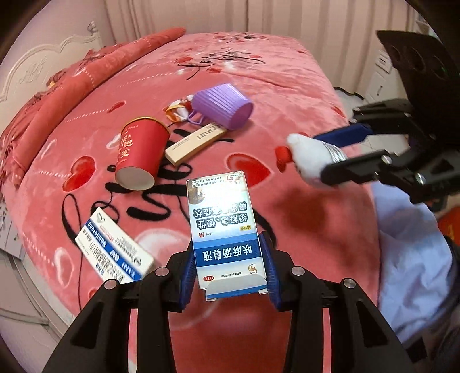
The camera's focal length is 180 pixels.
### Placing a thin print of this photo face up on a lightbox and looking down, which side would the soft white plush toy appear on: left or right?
right

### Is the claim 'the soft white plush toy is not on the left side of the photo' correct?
yes

